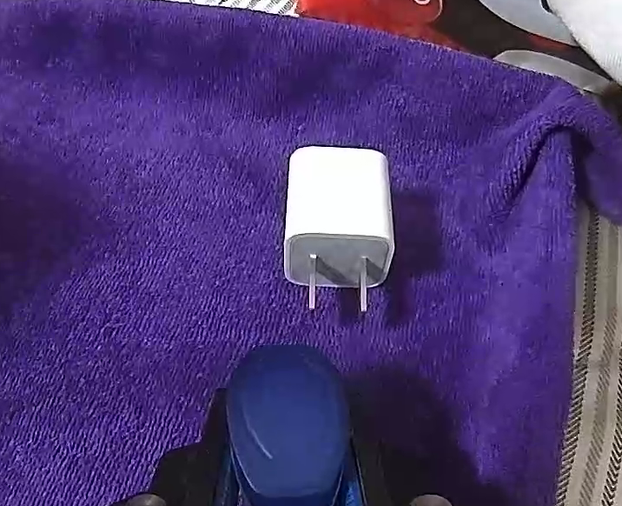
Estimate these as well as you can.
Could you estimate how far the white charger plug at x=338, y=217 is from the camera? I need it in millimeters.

I'd estimate 128 mm.

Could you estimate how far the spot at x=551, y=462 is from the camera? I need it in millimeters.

I'd estimate 92 mm.

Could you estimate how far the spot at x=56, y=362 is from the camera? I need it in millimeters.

I'd estimate 132 mm.

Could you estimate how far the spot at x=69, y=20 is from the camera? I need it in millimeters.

I'd estimate 173 mm.

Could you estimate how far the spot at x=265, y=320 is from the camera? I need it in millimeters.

I'd estimate 141 mm.

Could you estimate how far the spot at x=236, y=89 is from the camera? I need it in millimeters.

I'd estimate 172 mm.

